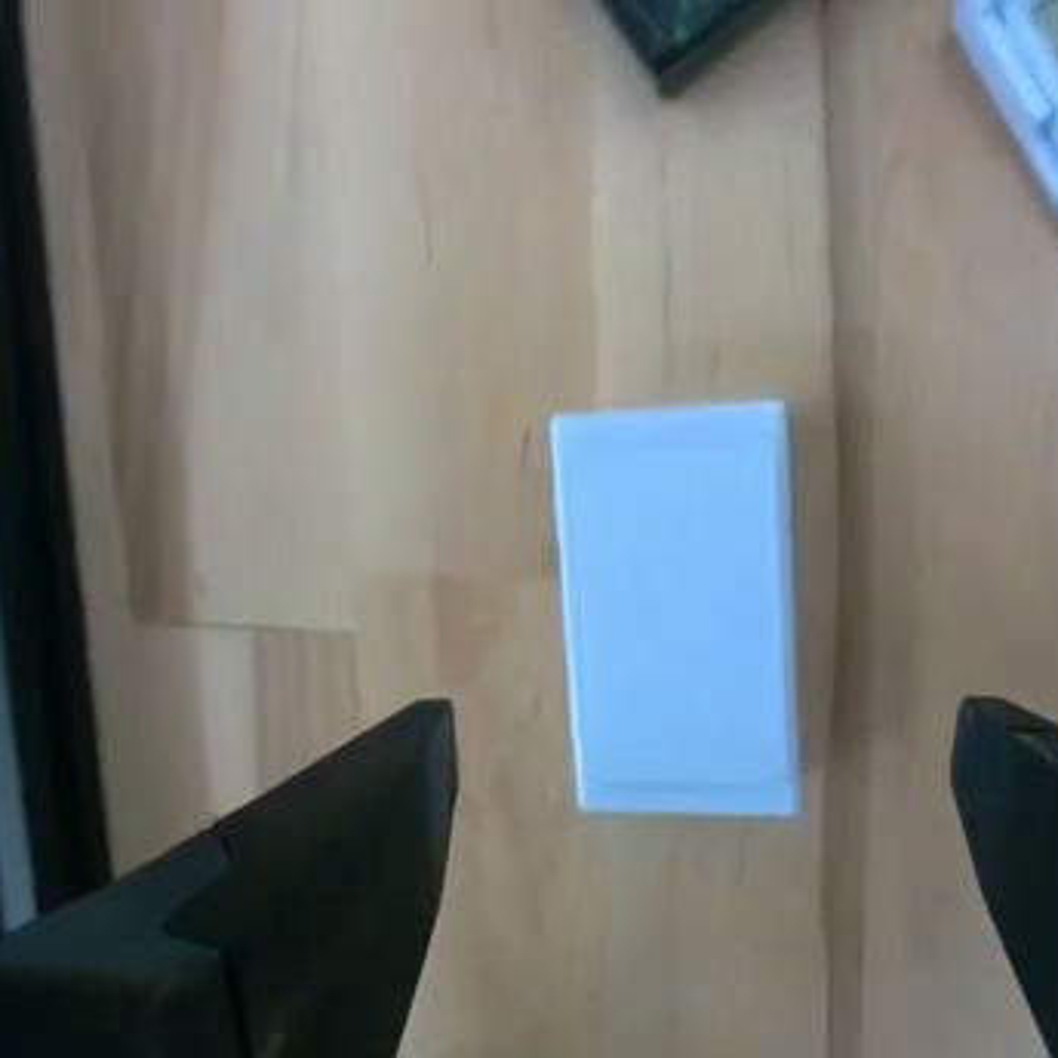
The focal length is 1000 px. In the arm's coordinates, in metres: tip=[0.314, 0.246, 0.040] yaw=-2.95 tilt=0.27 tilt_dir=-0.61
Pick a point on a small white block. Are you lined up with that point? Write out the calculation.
Small white block: pixel (678, 472)
Spot straight below the gripper: (739, 659)
Gap right in the image ~ -0.009 m
Gap up in the image ~ 0.027 m
Image right, in the arm's axes = (cos(yaw), sin(yaw)) = (cos(-2.95), sin(-2.95)) = (-0.982, -0.190)
Image up, in the arm's axes = (-sin(yaw), cos(yaw)) = (0.190, -0.982)
Move = gap right * image right + gap up * image up = -0.009 * (-0.982, -0.190) + 0.027 * (0.190, -0.982) = (0.014, -0.025) m
Target = tip + move = (0.314, 0.246) + (0.014, -0.025) = (0.328, 0.221) m
Distance to move = sqrt(0.014**2 + (-0.025)**2) = 0.029 m
Lined up (within 0.02 m)? 0.029 >= 0.02, so no
